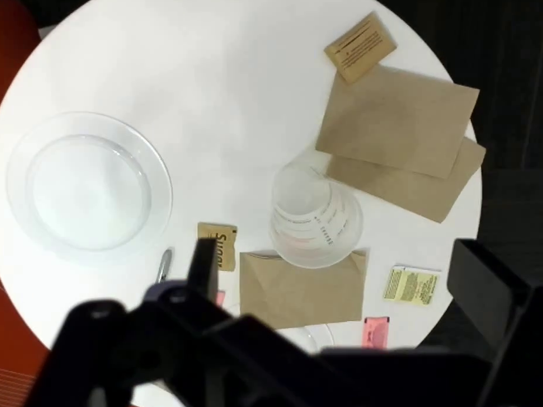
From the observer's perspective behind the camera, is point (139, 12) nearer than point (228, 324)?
No

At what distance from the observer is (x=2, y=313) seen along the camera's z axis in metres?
0.791

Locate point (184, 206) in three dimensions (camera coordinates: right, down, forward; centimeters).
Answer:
(-10.4, 0.3, 50.8)

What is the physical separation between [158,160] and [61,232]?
144 mm

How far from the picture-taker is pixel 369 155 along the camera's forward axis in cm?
51.2

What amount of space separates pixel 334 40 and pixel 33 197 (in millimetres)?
378

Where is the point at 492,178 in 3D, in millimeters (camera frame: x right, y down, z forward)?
(701, -79, 1405)

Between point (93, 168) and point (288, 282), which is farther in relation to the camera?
point (288, 282)

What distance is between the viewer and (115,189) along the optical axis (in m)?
0.486

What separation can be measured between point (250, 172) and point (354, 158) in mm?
124

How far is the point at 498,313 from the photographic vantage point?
0.436 ft

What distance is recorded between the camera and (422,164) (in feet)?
1.718

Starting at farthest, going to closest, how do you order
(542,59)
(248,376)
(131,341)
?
1. (542,59)
2. (131,341)
3. (248,376)

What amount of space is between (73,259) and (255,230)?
0.729ft

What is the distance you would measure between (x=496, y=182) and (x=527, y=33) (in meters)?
0.443

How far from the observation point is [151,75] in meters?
0.457

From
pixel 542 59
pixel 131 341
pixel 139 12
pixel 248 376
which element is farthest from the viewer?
pixel 542 59

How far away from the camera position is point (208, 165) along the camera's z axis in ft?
1.624

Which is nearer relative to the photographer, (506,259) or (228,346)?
(228,346)

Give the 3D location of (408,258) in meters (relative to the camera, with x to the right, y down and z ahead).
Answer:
(0.179, 0.072, 0.573)

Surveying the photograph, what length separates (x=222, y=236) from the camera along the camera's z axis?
0.521 m

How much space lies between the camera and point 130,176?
483 mm

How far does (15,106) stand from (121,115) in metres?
0.108
